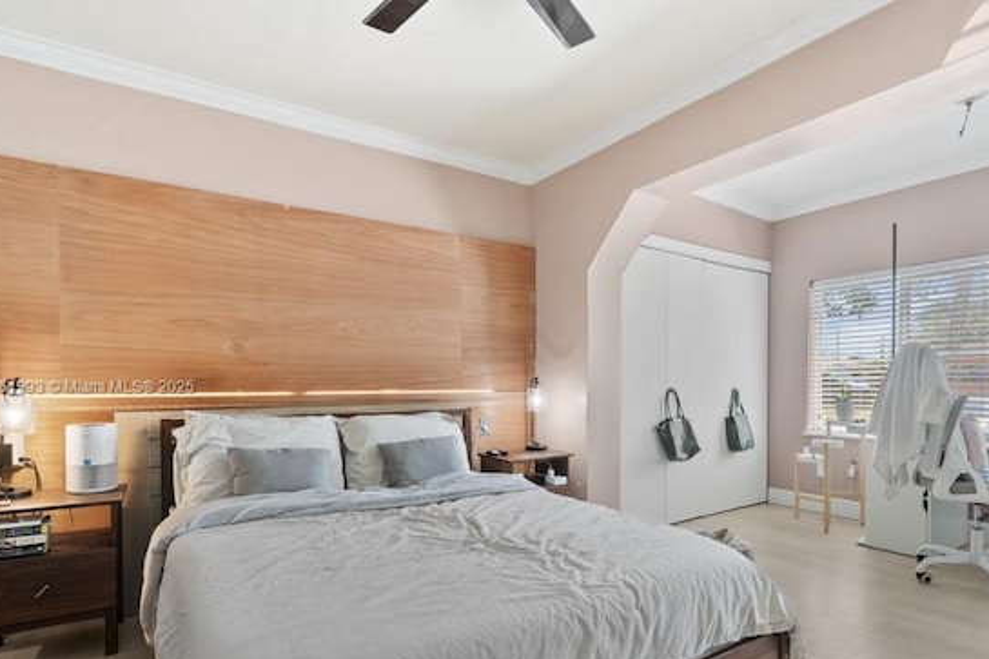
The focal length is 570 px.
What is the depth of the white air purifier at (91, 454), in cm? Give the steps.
Edges: (91, 422), (91, 493)
Physical span: about 31.8 cm
Apparent span = 493 - 422 = 71 px
Depth = focal length * physical span / apparent span = 570 * 31.8 / 71 = 255.3 cm
